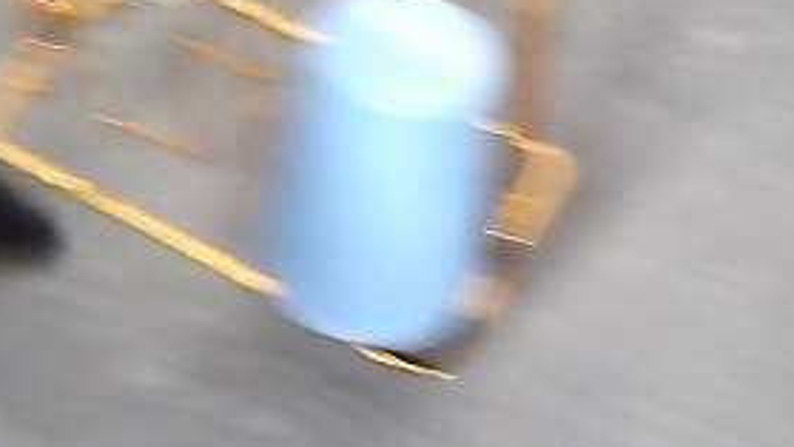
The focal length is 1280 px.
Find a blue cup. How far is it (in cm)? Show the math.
Pixel: (385, 172)
Edge pixels: (283, 151), (495, 182)
Size in the image = √((495 − 283)² + (182 − 151)²) = 214 px
True size ≈ 7.2 cm
Depth = focal length × true size ÷ size in the image = 1280 × 7.2 ÷ 214 = 43.1 cm
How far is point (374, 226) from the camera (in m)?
0.414
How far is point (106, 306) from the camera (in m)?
0.503
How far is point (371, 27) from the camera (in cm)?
39.8
